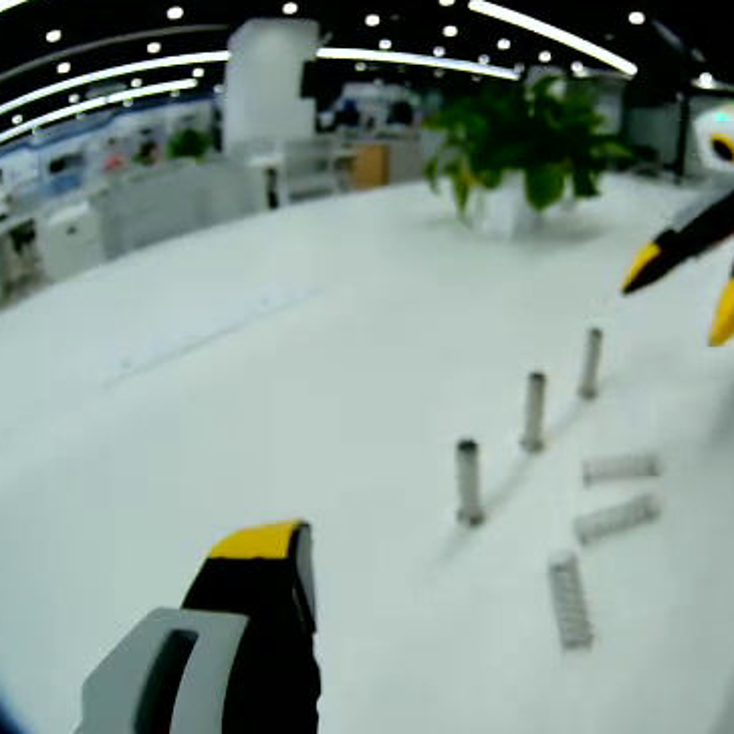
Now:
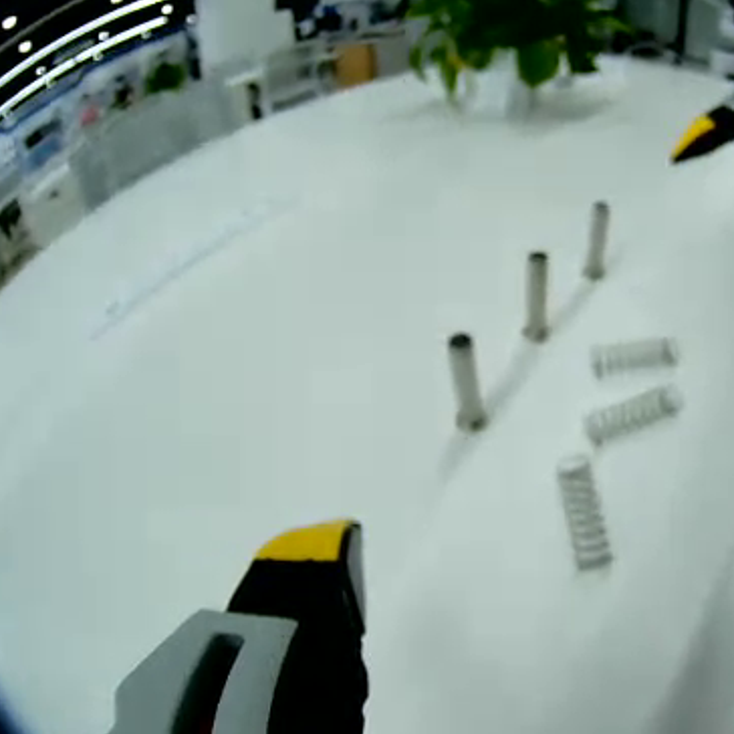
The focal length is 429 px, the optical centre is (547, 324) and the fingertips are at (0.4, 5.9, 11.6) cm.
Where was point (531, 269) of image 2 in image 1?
[530, 387]
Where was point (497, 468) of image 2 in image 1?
[492, 560]
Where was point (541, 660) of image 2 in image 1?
[525, 726]
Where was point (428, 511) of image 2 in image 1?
[425, 592]
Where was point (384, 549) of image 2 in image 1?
[378, 621]
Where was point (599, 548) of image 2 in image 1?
[583, 631]
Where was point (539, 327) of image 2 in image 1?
[535, 439]
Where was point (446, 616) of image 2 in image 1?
[437, 687]
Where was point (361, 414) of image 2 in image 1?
[368, 502]
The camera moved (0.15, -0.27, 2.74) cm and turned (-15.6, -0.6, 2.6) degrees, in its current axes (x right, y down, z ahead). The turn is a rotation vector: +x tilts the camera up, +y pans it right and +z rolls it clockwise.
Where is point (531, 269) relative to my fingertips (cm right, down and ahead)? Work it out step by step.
Match in image 1: (530, 387)
Lens distortion: small
Without the rotation = (530, 387) rotated by (15.6, 0.6, -2.6) degrees = (535, 270)
Disparity in x = 535 - 531 = 4 px, too small to triangulate
Depth by eye ≈ 23.3 cm
Right of the camera = (x - centre x) · depth / focal length = (531 - 547) · 23.3 / 429 = -0.9 cm
Down from the camera = (y - centre y) · depth / focal length = (269 - 324) · 23.3 / 429 = -3.0 cm
Offset = (right, down, depth) - fingertips = (-0.9, -3.0, 23.3) - (0.4, 5.9, 11.6) = (-1.3, -8.9, 11.7) cm
Is that point where the fingertips would close? no
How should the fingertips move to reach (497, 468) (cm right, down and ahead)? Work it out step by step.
Match in image 1: (492, 560)
Lens distortion: too large to triangulate
Depth by eye ≈ 19.8 cm
Right of the camera ≈ -2.4 cm
Down from the camera ≈ 7.0 cm
Offset = (right, down, depth) - fingertips = (-2.4, 7.0, 19.8) - (0.4, 5.9, 11.6) = (-2.8, 1.1, 8.2) cm
Is that point where the fingertips would close? no
